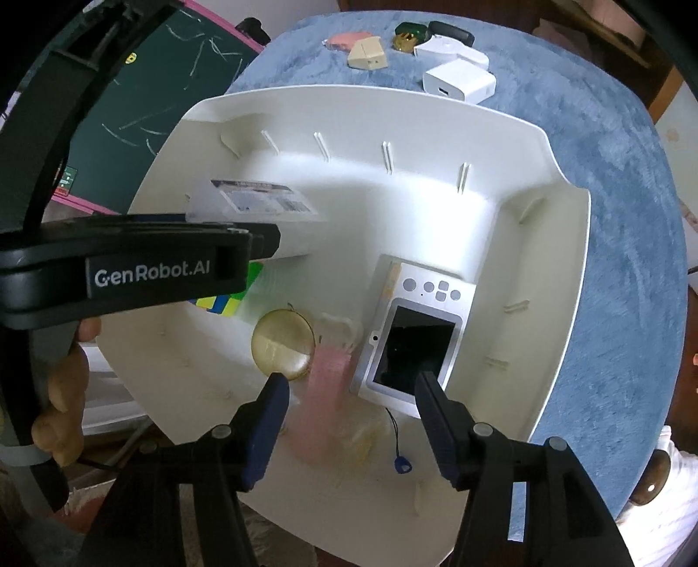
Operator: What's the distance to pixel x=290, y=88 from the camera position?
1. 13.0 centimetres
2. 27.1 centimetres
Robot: 1.
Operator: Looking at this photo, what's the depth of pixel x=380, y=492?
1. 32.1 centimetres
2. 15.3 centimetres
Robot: 2.
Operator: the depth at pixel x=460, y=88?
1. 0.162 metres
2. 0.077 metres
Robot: 1.
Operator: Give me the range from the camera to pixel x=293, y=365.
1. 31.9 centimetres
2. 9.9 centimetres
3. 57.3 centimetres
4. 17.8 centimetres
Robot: 4.
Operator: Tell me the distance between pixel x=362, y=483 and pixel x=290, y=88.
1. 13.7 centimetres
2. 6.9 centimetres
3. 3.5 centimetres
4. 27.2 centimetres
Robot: 4.
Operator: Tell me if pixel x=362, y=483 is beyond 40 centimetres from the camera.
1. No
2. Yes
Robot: 1.
